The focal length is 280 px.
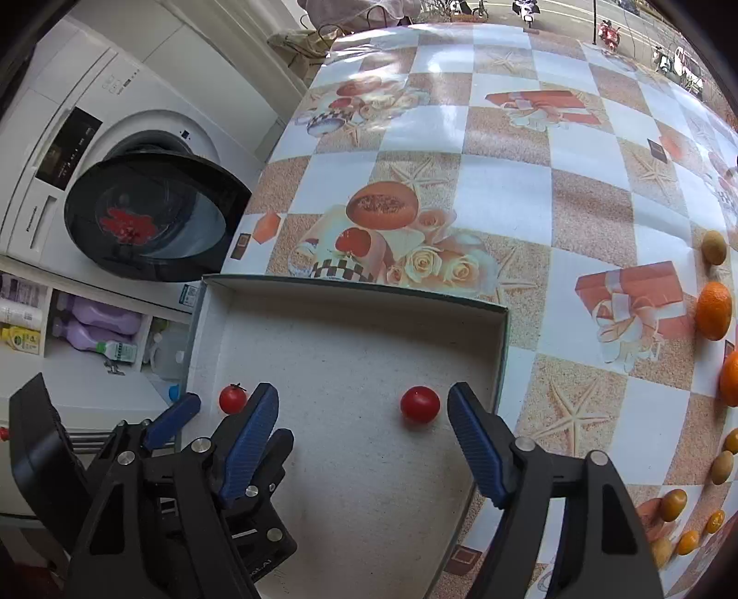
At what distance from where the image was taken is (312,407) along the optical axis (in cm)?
17.1

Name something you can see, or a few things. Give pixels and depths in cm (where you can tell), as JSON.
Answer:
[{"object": "stemmed tomato", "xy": [232, 398], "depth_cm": 18.0}, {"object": "shallow white box", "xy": [500, 341]}]

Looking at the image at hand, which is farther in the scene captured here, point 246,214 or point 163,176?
point 163,176

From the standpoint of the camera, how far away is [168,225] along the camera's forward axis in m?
0.659

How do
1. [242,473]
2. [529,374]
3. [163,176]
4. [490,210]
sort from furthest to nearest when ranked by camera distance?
1. [163,176]
2. [490,210]
3. [529,374]
4. [242,473]

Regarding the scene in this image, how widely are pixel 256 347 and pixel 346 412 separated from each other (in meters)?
0.085

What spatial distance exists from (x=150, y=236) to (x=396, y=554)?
653mm

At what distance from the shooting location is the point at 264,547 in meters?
0.086

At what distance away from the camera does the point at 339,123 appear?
0.223 metres

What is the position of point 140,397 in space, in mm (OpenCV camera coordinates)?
(-606, 227, 576)

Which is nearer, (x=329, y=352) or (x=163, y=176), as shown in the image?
(x=329, y=352)

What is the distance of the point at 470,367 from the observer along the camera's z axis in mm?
143

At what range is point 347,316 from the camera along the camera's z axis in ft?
0.575

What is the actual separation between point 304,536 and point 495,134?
12.78 inches

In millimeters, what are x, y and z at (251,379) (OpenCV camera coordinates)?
(-82, 48, 195)

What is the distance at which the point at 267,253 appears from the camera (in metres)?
0.218

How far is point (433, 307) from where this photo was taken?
138 mm

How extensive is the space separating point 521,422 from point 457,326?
2.58 inches
